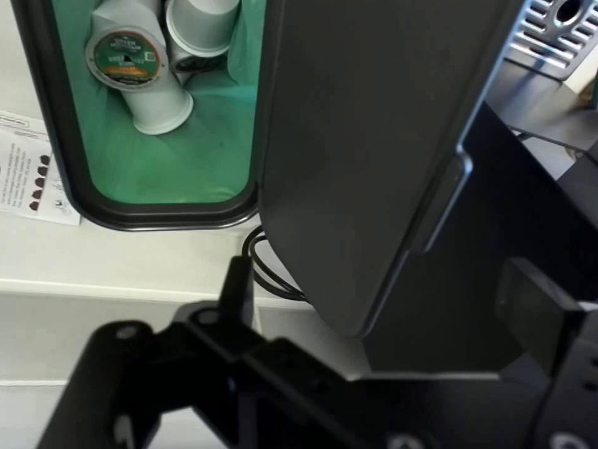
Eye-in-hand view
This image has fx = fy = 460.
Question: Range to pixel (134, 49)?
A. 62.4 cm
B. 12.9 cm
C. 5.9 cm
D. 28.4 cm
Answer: D.

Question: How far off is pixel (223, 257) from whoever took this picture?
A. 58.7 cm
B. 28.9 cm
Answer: A.

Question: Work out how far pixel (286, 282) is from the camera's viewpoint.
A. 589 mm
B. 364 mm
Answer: A.

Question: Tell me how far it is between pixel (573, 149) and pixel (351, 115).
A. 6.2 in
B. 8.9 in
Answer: B.

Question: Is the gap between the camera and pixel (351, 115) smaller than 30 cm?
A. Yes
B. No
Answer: A.

